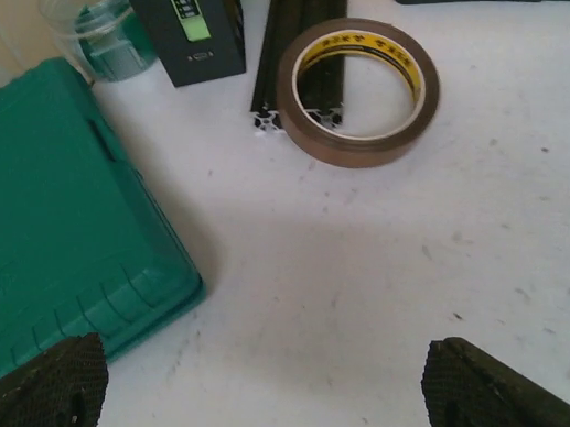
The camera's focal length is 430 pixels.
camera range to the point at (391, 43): 27.4 cm.
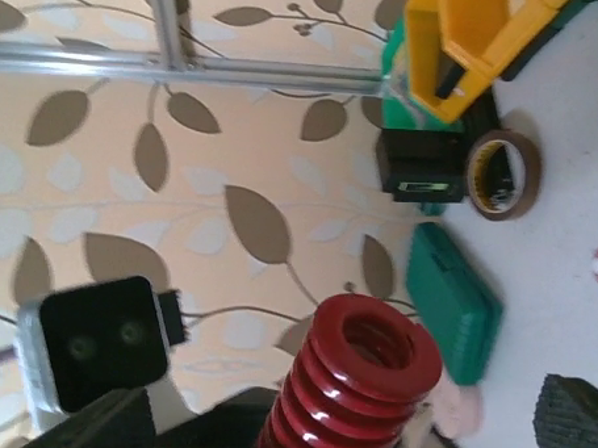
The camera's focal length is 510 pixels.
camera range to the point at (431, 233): 73.0 cm.
